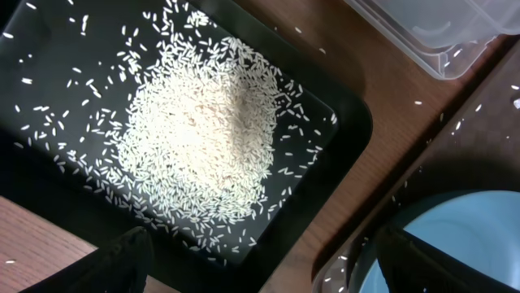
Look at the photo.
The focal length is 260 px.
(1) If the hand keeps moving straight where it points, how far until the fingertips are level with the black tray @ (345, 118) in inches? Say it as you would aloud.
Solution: Five inches
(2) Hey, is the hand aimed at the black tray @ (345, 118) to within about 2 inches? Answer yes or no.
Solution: No
